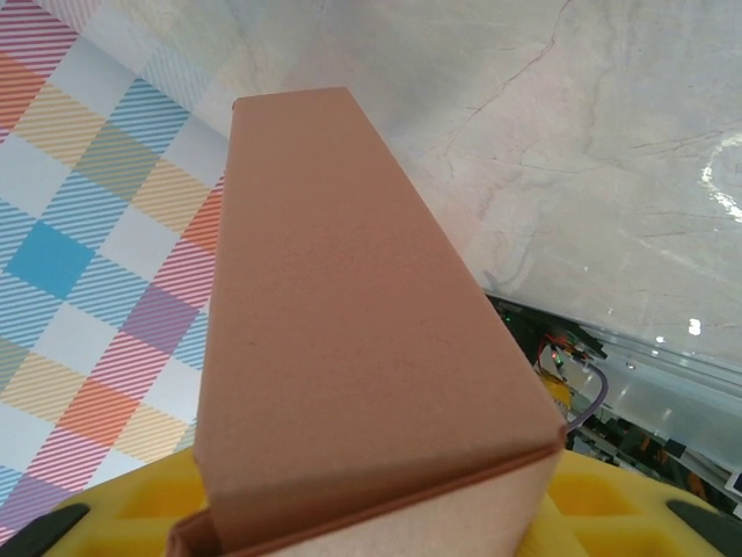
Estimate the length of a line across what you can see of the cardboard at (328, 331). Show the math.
True span ≈ 4.5 cm
Endpoints: (209, 314), (524, 360)
Apparent span = sqrt((524 - 209)^2 + (360 - 314)^2) = 318 px
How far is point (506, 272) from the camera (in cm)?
43.2
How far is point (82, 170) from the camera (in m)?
0.661
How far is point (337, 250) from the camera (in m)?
0.081
